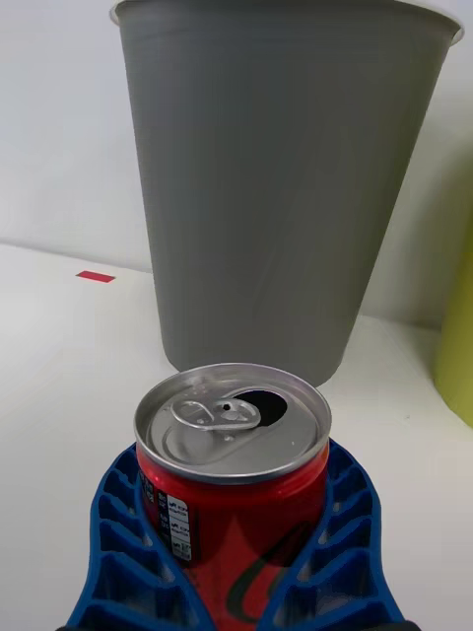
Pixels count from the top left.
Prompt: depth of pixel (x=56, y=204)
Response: 48.0 cm

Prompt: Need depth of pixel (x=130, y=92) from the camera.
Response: 22.4 cm

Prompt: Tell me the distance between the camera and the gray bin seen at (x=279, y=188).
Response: 20.3 cm

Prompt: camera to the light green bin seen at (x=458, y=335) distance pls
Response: 26.7 cm

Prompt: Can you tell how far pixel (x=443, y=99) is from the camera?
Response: 30.9 cm

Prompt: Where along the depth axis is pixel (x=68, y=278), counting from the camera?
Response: 44.8 cm

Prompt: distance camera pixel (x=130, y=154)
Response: 41.9 cm

